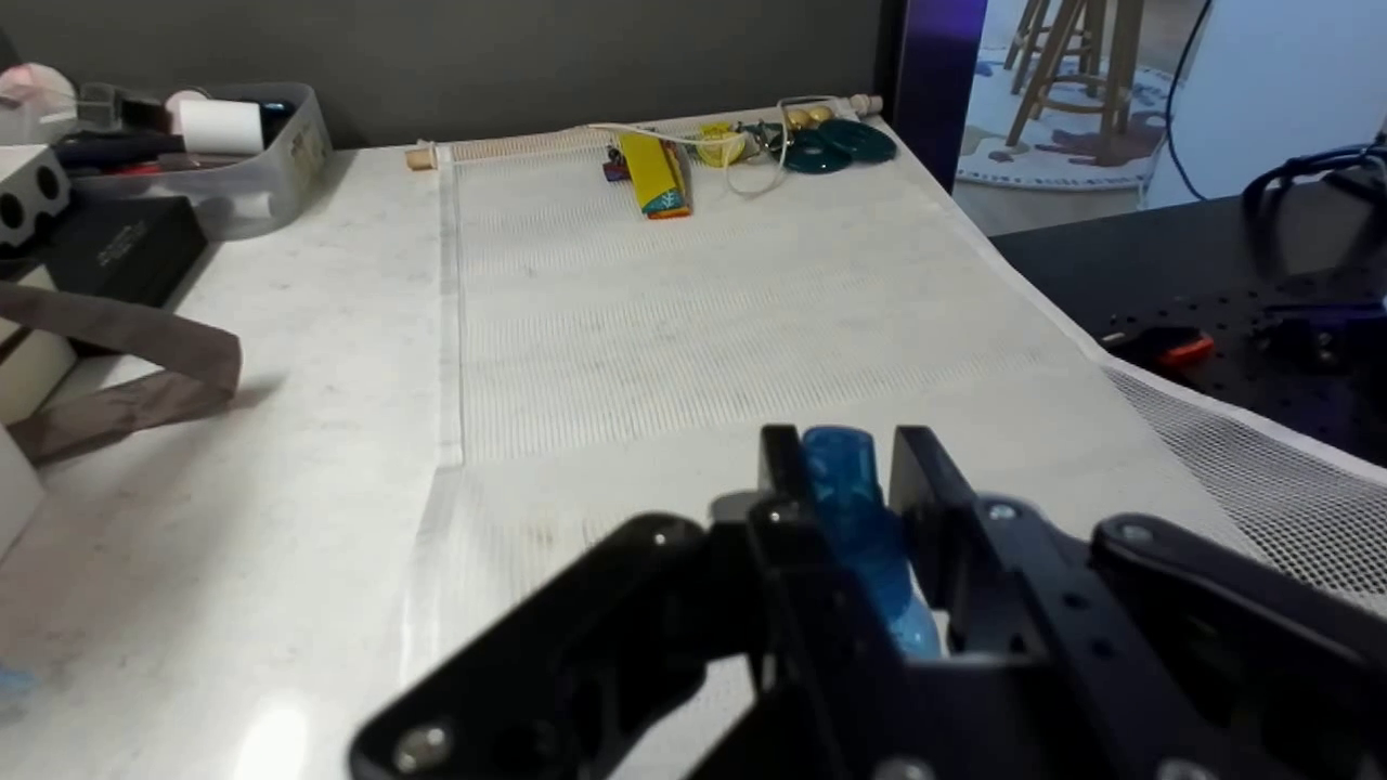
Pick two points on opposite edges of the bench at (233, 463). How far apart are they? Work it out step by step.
Physical span ≈ 15.3 cm
Endpoints: (59, 463), (435, 463)
Span in pixels = 435 − 59 = 376 px
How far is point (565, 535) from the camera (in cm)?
29.0
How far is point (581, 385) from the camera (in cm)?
35.9
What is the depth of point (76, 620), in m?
0.27
